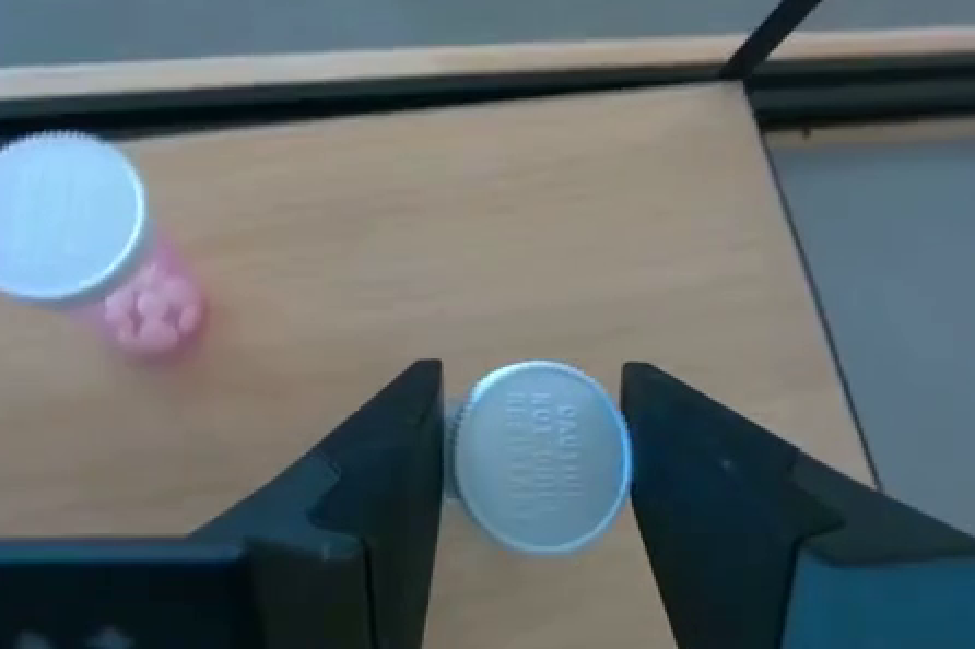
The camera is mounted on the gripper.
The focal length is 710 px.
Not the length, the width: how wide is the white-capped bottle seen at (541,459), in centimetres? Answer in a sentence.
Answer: Measured across, the white-capped bottle seen at (541,459) comes to 2.4 centimetres.
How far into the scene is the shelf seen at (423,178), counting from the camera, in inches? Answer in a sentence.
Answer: Relative to the camera, the shelf seen at (423,178) sits at a depth of 7.1 inches.
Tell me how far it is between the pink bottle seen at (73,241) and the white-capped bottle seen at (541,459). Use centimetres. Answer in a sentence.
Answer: The actual distance between the pink bottle seen at (73,241) and the white-capped bottle seen at (541,459) is close to 7.4 centimetres.
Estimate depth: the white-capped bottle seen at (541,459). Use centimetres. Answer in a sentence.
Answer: The white-capped bottle seen at (541,459) lies at roughly 9.5 centimetres from the camera.
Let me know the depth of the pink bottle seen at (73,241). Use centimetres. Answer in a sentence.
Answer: The estimated depth of the pink bottle seen at (73,241) from the camera is 10.3 centimetres.
